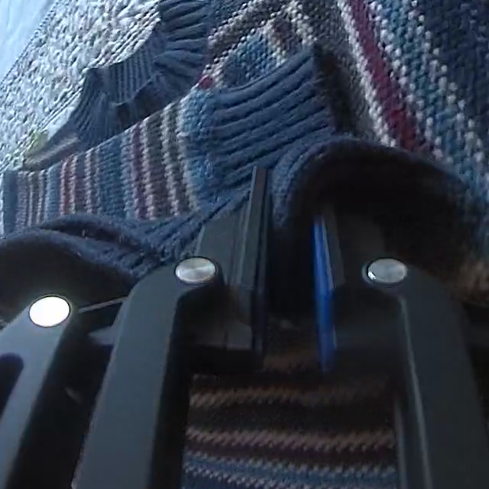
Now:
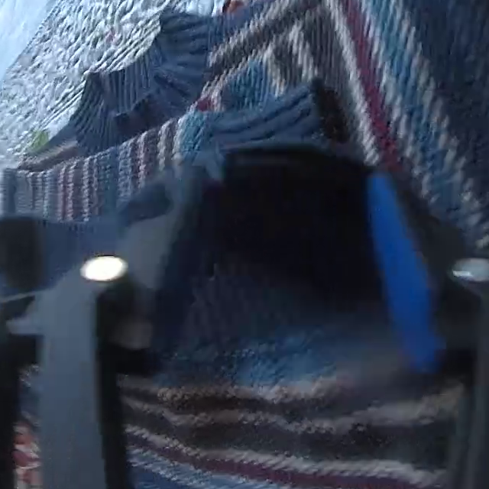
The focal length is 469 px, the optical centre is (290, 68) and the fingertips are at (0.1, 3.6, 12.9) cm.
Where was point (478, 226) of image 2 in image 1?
[483, 163]
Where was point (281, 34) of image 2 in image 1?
[279, 8]
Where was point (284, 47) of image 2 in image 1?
[283, 20]
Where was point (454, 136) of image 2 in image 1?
[453, 81]
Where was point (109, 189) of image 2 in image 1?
[112, 177]
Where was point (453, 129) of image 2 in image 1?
[451, 75]
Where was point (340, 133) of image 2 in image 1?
[342, 90]
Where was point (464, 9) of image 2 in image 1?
out of view
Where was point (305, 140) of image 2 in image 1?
[310, 104]
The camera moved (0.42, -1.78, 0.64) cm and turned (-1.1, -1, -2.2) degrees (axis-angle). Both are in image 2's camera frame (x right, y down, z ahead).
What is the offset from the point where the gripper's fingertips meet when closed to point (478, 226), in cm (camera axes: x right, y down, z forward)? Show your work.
Same point in image 1: (483, 163)
Lens distortion: too large to triangulate
Depth ~ 12.4 cm
Right of the camera ~ 5.5 cm
Down from the camera ~ 4.6 cm
From the fingertips = (right, down, depth) - fingertips = (5.5, 4.6, 12.4) - (0.1, 3.6, 12.9) = (5.4, 1.0, -0.5) cm
Between the fingers? no
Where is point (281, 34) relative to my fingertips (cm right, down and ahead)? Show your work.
Same point in image 1: (279, 8)
Lens distortion: small
Corrected for the turn = (279, 8) rotated by (1.1, 1, 2.2) degrees = (290, -1)
Shift in y = -1 - 34 = -35 px
Pixels from centre = -1 - 68 = -69 px
Depth = (focal length * move down - pixels from centre * move ahead) / shift = (469 * (-1.78) - (-69) * 0.64) / (-35) = (-834.82 - (-44.16)) / (-35) = -790.66 / (-35) = 22.6 cm
Right of the camera = (x - centre x) * depth / focal length = (281 - 290) * 22.6 / 469 = -0.4 cm
Down from the camera = (y - centre y) * depth / focal length = (34 - 68) * 22.6 / 469 = -1.6 cm
From the fingertips = (right, down, depth) - fingertips = (-0.4, -1.6, 22.6) - (0.1, 3.6, 12.9) = (-0.5, -5.2, 9.7) cm
Between the fingers? no
